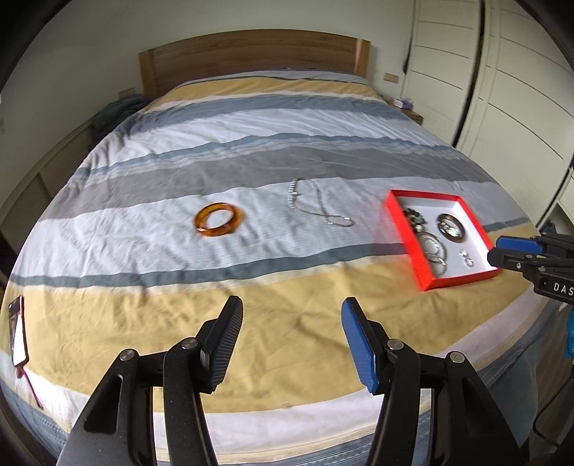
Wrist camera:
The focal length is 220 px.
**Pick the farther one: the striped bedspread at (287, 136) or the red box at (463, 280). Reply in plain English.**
When the striped bedspread at (287, 136) and the red box at (463, 280) are compared by camera distance, the farther is the striped bedspread.

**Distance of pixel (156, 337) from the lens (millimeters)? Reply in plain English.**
Pixel (156, 337) is at a depth of 221 millimeters.

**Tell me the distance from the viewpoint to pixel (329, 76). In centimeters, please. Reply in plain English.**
The distance from the camera to pixel (329, 76) is 122.6 centimeters.

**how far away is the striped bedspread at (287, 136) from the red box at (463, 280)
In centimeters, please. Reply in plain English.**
The direct distance between the red box at (463, 280) and the striped bedspread at (287, 136) works out to 56.8 centimeters.

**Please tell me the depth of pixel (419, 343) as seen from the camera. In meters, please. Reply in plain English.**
The distance from the camera to pixel (419, 343) is 0.233 meters.

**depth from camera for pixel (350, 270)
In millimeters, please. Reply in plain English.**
From the lens, pixel (350, 270) is about 299 millimeters away.

